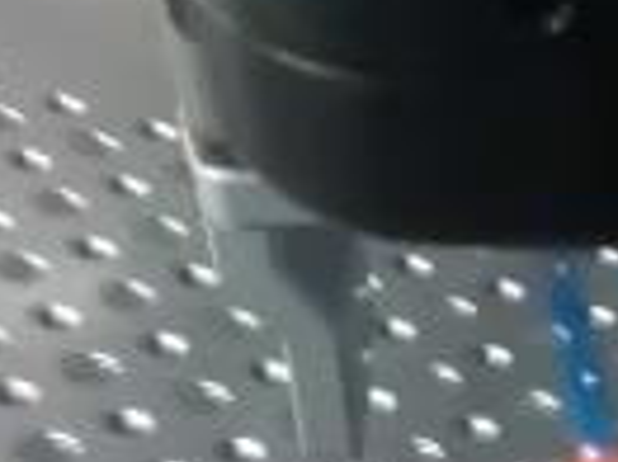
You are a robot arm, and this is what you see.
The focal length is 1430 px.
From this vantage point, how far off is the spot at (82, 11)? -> 0.34 m
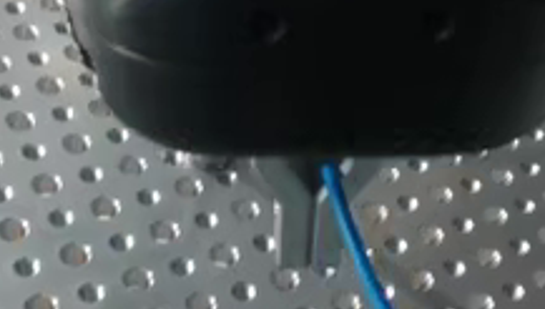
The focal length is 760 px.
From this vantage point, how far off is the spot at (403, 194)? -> 0.27 m
